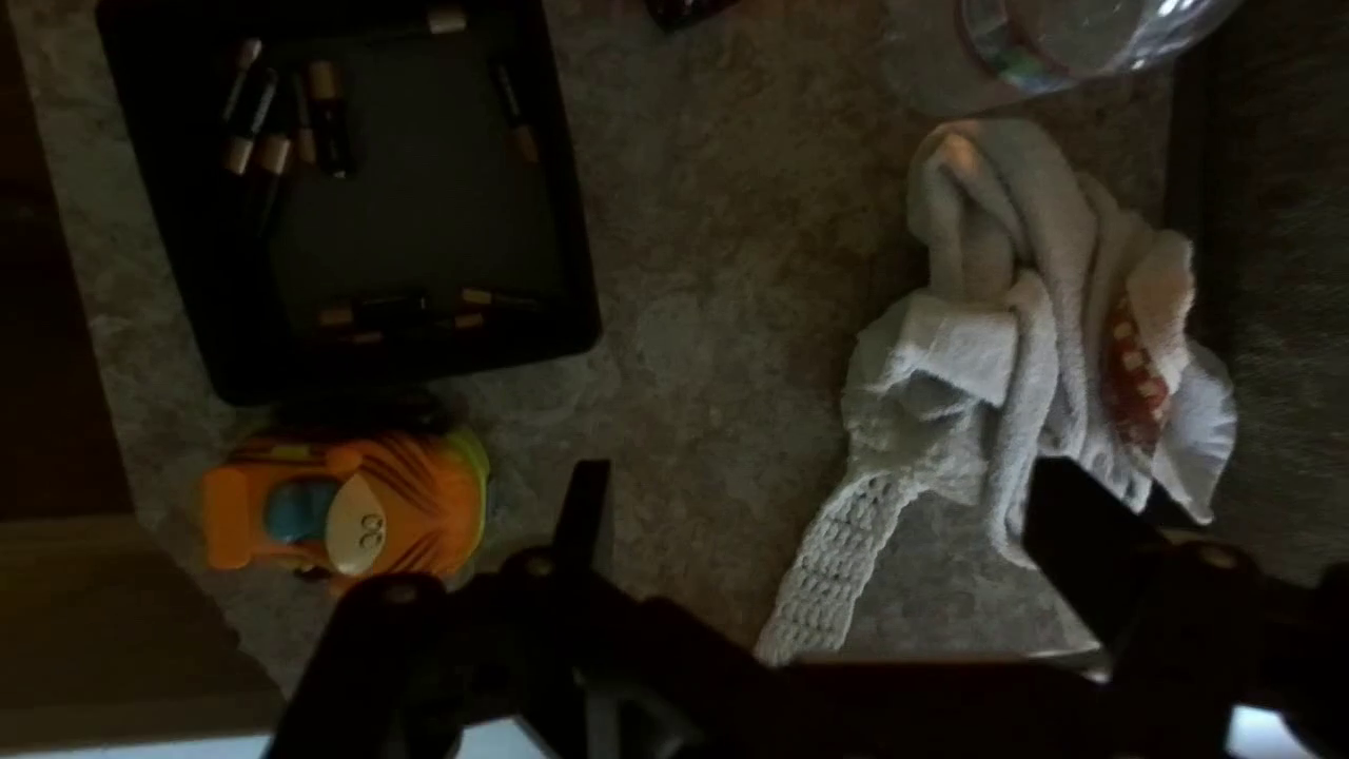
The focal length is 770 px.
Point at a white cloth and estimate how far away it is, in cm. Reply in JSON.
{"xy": [1028, 362], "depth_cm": 31.5}
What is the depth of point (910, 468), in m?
0.361
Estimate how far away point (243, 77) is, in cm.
34.2
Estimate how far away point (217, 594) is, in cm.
41.8
